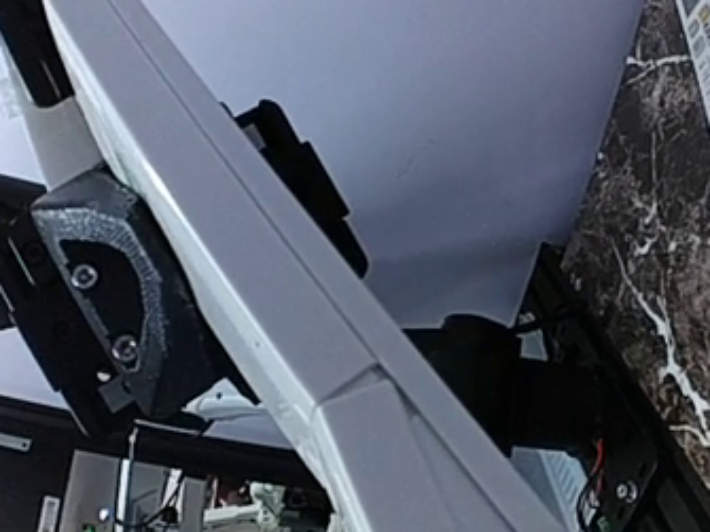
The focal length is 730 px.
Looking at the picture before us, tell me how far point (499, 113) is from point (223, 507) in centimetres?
93.2

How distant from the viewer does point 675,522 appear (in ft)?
1.21

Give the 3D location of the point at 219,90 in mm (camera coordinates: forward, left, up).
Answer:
(592, 115, 146)

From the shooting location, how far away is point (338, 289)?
0.09m

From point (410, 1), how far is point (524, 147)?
0.529 ft

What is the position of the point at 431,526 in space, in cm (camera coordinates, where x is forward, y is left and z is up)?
(7.9, -0.8, -3.0)

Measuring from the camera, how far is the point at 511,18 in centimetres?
56.8

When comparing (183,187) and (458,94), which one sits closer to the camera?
(183,187)

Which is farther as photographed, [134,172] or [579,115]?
[579,115]

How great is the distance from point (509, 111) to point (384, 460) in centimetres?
55.5

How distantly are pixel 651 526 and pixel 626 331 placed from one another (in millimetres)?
143

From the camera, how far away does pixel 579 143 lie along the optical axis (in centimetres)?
61.2

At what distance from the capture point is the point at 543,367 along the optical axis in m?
0.47

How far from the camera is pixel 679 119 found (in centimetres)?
45.2

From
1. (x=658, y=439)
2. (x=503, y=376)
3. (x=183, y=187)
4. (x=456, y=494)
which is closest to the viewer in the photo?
(x=456, y=494)

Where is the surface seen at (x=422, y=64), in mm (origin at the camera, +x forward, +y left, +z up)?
(586, -55, 167)

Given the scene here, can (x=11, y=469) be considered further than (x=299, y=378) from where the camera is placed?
Yes

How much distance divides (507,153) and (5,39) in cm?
49.3

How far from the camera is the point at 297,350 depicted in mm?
89

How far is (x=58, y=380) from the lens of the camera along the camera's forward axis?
0.20m

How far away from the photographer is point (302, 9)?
568 mm

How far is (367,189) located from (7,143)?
33.4cm

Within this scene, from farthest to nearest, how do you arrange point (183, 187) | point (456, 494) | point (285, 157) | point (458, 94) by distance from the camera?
point (458, 94) → point (285, 157) → point (183, 187) → point (456, 494)
